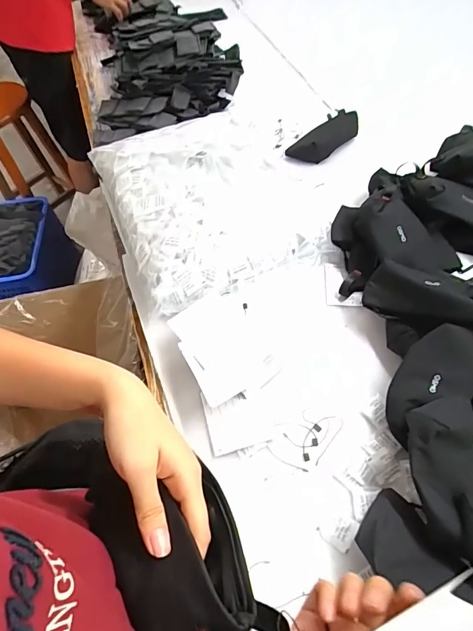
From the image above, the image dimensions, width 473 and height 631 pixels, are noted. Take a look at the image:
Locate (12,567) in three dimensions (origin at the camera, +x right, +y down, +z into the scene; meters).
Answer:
(-0.103, 0.116, 0.177)

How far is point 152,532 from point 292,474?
11.62 inches

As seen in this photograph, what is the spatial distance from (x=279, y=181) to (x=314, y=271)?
213 millimetres

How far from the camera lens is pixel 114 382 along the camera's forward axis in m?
0.29

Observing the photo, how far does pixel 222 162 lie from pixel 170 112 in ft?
0.92

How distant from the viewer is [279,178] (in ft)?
2.55

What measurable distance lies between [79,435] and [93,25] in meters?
1.73

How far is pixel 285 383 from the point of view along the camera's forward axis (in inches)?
23.37

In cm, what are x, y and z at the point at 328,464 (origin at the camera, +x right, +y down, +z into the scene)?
(12.4, 20.1, 51.8)

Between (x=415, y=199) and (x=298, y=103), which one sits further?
(x=298, y=103)

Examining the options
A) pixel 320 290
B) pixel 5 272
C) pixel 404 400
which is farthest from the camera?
pixel 5 272

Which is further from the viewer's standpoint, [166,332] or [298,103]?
[298,103]

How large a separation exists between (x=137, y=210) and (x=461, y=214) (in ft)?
1.91

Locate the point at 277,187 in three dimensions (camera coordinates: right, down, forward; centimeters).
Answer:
(7.9, -24.8, 74.7)

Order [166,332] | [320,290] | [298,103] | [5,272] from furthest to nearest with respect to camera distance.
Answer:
[5,272] > [298,103] > [320,290] > [166,332]

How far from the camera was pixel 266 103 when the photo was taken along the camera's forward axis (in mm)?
1023

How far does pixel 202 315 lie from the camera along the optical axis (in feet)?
1.98

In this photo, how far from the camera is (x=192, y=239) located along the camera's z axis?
638 mm

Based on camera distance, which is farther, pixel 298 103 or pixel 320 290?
pixel 298 103

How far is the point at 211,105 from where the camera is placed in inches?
39.29

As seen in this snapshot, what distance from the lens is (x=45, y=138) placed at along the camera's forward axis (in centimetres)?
154.9

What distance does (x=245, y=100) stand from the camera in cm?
100.7

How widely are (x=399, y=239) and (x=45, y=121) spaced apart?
1.43 m
